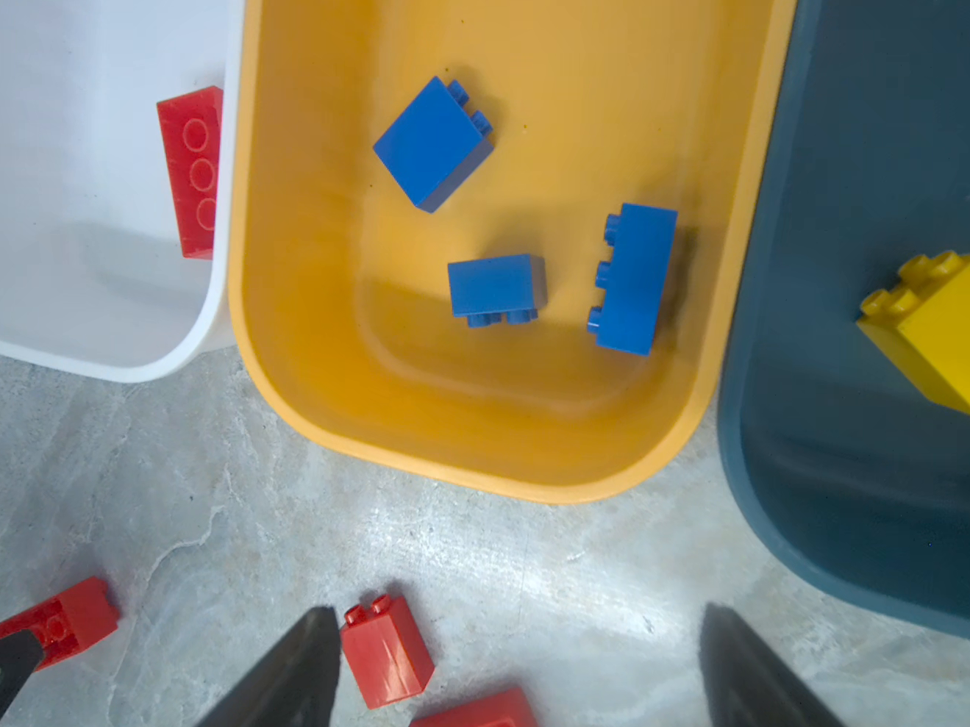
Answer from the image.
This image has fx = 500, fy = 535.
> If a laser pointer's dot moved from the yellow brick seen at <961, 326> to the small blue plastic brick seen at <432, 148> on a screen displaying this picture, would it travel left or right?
left
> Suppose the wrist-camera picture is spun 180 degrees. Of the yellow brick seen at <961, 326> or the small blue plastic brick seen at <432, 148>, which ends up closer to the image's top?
the yellow brick
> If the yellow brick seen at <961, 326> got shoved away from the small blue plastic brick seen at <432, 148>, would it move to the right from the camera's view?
yes
